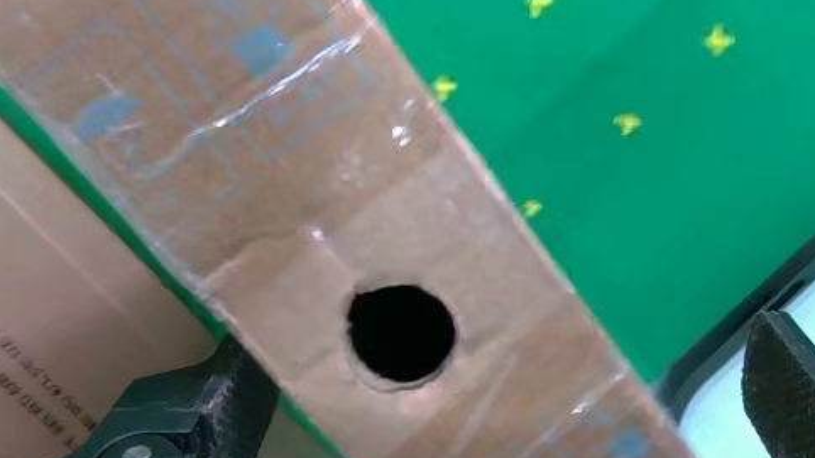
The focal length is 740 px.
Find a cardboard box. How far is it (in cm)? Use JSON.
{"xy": [156, 9], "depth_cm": 11.7}
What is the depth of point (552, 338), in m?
0.139
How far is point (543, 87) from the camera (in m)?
0.365
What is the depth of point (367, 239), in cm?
13.1
